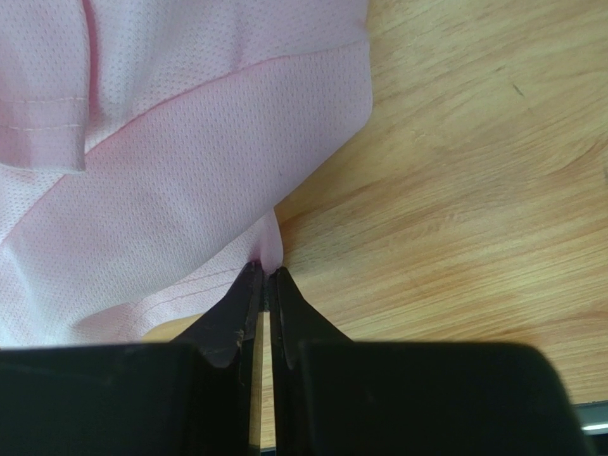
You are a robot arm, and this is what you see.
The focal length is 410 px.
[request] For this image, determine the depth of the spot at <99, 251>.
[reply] 12.5 cm
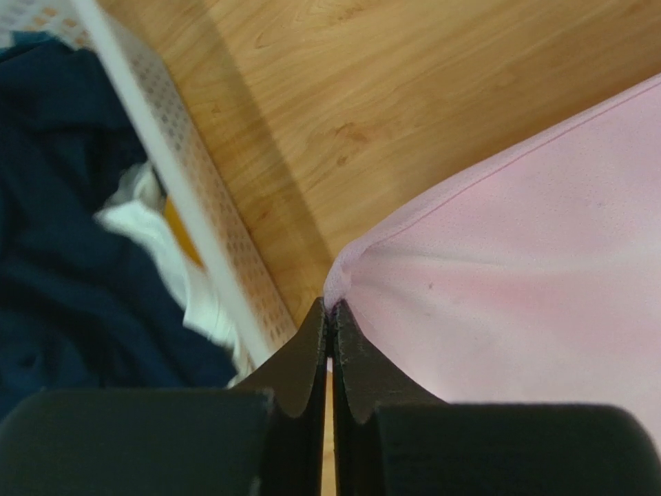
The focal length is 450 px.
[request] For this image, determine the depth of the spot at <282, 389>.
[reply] 7.7 cm
